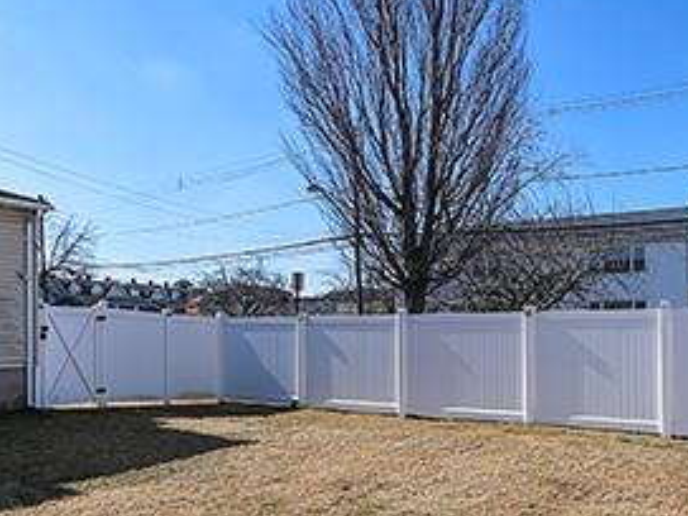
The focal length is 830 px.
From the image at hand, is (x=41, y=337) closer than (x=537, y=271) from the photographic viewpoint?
Yes

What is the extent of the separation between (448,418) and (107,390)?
21.6 feet

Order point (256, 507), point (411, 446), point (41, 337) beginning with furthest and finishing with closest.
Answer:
1. point (41, 337)
2. point (411, 446)
3. point (256, 507)

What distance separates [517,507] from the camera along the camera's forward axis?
614 cm

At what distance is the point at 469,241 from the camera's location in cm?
1506

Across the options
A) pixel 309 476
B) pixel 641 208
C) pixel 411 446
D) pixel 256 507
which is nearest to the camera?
pixel 256 507

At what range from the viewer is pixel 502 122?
14715 millimetres

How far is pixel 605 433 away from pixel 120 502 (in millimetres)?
6310

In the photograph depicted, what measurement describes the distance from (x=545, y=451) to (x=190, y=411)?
6625mm

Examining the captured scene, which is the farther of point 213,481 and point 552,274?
point 552,274

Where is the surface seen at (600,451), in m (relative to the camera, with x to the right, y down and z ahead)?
(2.75, 2.08, 8.78)

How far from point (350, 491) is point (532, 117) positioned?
1025cm

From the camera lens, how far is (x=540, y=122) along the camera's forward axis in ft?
51.3

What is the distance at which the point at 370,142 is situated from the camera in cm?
1467

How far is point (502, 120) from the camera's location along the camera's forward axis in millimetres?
14710

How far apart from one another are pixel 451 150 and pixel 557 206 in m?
9.62

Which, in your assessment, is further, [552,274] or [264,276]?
[264,276]

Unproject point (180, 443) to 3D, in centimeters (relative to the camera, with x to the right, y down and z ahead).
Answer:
(-188, 215, 947)

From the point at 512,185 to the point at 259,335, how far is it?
5299 mm

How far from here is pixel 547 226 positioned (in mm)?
21712

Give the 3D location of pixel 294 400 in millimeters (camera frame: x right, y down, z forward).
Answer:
(-836, 2440, 14021)

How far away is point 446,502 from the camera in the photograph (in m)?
6.34

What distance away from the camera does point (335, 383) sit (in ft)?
44.1
